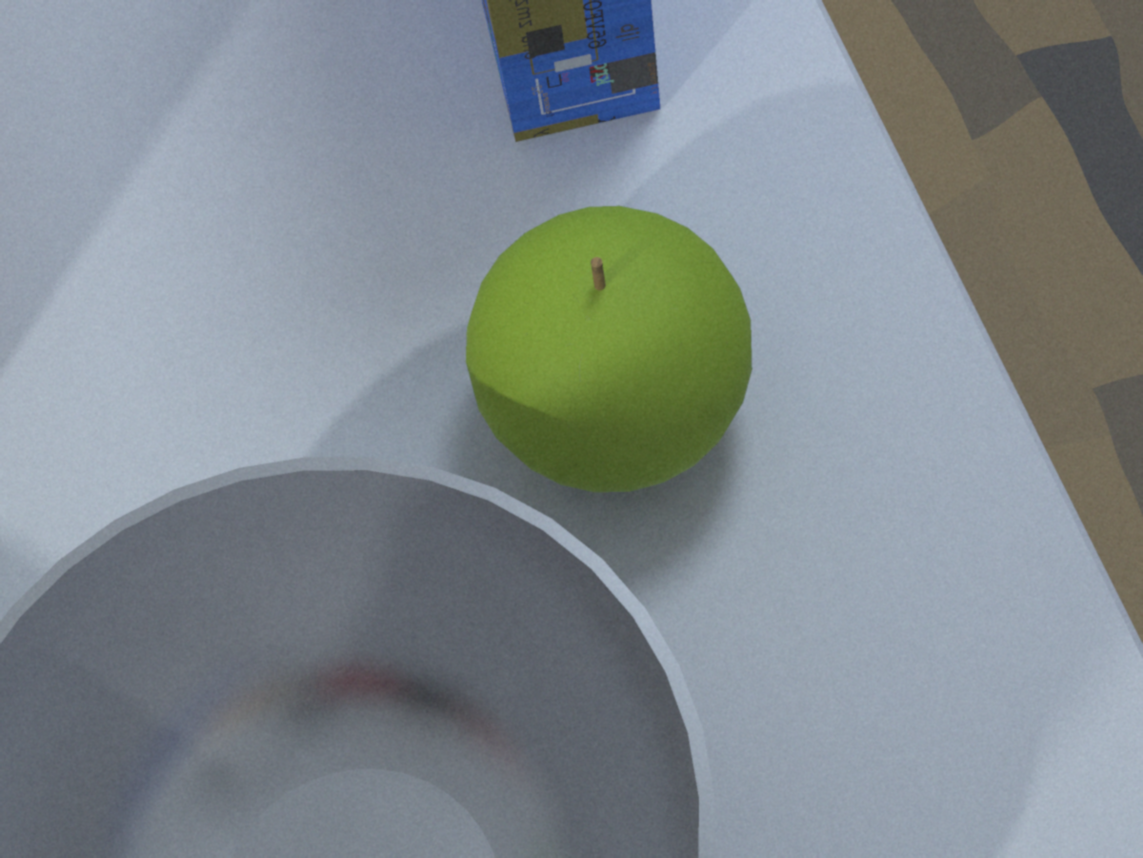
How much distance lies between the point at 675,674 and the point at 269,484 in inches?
3.74

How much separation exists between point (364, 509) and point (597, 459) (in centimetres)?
5.3

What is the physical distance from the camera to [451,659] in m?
0.52

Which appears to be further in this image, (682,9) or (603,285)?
(682,9)

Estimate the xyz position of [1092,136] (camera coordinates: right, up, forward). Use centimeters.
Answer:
(30.8, 17.3, 139.5)

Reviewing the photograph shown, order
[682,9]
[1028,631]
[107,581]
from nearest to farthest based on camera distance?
1. [107,581]
2. [1028,631]
3. [682,9]

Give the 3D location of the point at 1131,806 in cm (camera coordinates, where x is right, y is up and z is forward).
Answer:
(12.1, -8.2, 51.0)

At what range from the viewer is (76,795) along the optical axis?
0.50 m

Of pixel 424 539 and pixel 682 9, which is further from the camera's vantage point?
pixel 682 9

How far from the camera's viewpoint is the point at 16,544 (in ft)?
1.83

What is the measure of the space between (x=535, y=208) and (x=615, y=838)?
169 millimetres

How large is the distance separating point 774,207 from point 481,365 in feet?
0.33

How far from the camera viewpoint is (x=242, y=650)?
20.40 inches

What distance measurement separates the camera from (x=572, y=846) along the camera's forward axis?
505 mm

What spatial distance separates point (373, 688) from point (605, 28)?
6.50 inches

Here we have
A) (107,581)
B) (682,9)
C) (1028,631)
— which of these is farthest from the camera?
(682,9)

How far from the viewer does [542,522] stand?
47.7cm

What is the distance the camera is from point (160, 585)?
50.2cm

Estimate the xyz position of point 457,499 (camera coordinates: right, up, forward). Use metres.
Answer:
(-0.023, -0.014, 0.485)

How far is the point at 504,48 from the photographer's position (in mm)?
557

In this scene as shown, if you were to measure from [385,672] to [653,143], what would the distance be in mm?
156

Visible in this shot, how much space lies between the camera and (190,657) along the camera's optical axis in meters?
0.51
